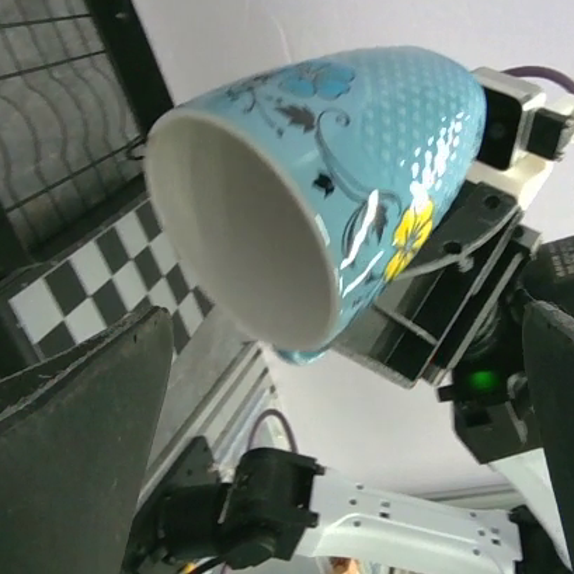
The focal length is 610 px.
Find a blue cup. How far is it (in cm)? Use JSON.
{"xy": [306, 163], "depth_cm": 15.0}
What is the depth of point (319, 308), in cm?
16.4
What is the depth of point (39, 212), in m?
0.470
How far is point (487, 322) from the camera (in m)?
0.339
